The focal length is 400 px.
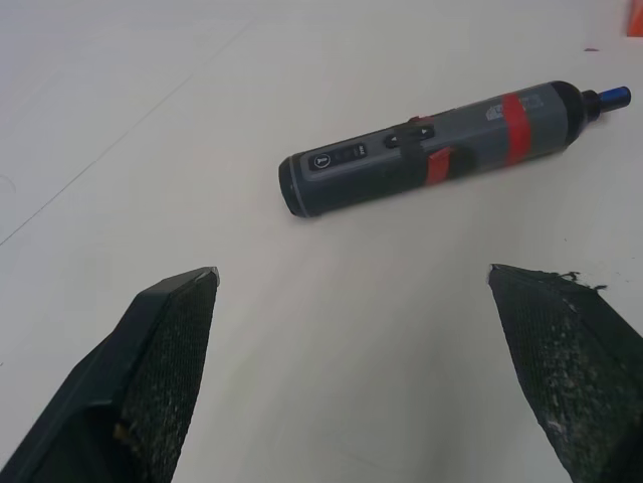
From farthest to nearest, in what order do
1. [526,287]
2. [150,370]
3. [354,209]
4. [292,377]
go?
[354,209], [292,377], [526,287], [150,370]

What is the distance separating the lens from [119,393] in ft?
0.185

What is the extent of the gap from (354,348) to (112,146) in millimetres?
228

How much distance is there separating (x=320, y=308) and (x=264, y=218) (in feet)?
0.209

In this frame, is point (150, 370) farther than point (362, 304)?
No

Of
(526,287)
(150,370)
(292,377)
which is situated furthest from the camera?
(292,377)

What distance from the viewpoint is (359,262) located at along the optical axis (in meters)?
0.199

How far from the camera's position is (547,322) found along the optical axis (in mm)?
76

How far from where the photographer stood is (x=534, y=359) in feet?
0.264

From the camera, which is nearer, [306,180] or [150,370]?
[150,370]

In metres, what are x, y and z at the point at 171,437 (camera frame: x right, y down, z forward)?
(-0.027, 0.035, 0.070)

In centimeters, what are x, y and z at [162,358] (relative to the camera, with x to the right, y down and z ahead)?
(-2.7, 2.0, 6.8)

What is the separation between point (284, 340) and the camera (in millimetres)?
181

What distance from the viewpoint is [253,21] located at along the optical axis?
312mm

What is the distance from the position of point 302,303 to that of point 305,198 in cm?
5.1

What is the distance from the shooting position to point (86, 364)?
0.062 m

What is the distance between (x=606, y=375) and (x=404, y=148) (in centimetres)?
14.7

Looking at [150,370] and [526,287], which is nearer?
[150,370]

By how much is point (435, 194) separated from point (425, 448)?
12.4 cm

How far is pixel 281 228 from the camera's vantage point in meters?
0.218

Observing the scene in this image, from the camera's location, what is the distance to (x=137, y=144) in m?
0.277

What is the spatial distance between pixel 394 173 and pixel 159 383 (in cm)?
15.4

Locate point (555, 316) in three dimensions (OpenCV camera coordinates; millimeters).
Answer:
(44, 14, 74)
